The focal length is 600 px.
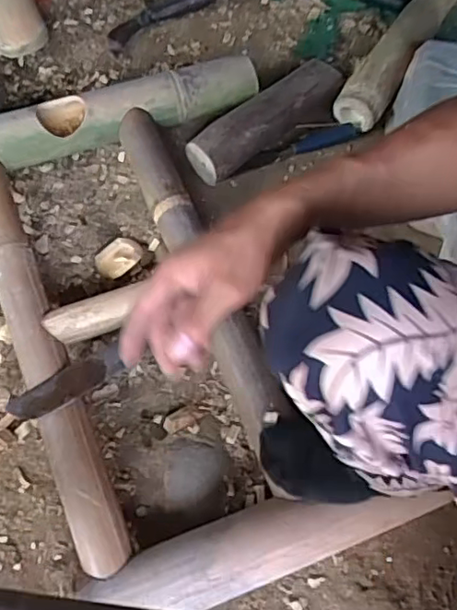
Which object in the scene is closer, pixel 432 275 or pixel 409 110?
pixel 432 275

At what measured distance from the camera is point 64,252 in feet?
2.772

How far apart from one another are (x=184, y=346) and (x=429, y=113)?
24.9cm

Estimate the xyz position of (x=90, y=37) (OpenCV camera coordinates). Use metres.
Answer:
(-0.235, -0.456, 1.015)

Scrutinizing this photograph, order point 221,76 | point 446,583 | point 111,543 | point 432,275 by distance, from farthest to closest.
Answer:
point 221,76
point 446,583
point 111,543
point 432,275

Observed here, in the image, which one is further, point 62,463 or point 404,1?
point 404,1

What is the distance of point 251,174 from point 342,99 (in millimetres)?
180

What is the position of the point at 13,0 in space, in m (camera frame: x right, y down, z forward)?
(-0.326, -0.462, 0.897)

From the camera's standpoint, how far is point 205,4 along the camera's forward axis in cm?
104.7

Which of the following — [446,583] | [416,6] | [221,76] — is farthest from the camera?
[416,6]

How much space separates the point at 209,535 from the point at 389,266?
0.433 meters

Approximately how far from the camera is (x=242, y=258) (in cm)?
41.3

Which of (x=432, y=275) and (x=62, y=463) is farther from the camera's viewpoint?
(x=62, y=463)

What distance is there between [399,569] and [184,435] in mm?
292

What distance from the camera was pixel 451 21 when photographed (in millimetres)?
1035

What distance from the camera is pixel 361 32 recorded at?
3.468ft

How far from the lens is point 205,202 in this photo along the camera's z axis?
2.911ft

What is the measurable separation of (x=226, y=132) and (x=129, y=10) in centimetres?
36.1

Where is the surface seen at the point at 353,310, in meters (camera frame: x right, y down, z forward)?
(0.065, 0.003, 0.318)

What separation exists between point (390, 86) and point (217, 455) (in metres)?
0.608

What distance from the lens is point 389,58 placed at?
951mm

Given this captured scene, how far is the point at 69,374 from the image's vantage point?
690 mm

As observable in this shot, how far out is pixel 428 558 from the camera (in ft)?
2.369
